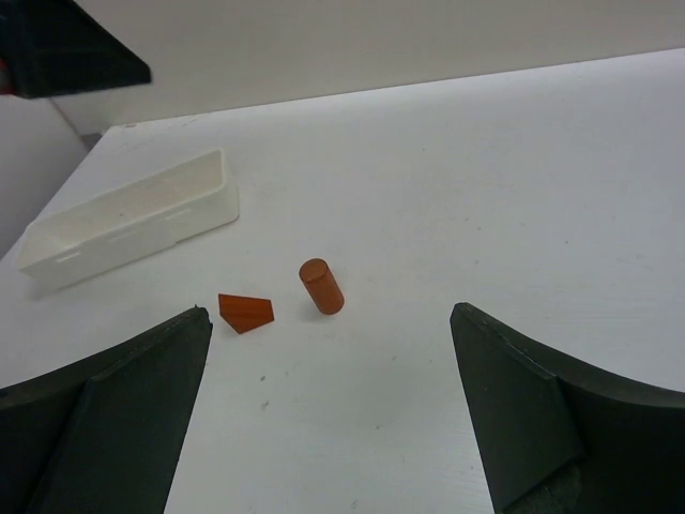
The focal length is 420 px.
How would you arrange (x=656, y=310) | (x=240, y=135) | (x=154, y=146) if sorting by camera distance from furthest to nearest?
(x=154, y=146) > (x=240, y=135) > (x=656, y=310)

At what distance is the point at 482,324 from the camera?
0.385 feet

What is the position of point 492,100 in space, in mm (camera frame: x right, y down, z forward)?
(203, -218, 574)

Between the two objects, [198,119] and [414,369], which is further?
[198,119]

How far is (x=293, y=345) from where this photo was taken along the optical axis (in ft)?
1.379

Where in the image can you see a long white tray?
(128, 220)

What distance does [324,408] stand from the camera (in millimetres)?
371

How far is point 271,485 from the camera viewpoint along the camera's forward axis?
0.343 m

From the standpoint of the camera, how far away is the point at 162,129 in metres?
0.790

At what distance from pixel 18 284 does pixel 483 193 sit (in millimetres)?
658

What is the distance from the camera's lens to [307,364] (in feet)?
1.323

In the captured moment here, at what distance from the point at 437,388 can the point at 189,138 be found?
60.9cm

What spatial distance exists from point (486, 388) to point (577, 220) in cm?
37.1

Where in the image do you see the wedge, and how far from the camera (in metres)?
(246, 313), 0.436 metres

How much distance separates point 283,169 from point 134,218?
231 mm

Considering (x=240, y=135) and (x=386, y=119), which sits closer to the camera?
(x=386, y=119)

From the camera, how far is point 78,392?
0.255 feet

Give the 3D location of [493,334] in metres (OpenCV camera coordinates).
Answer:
(0.038, 0.019, 0.108)

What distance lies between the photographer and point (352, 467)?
33.5 cm
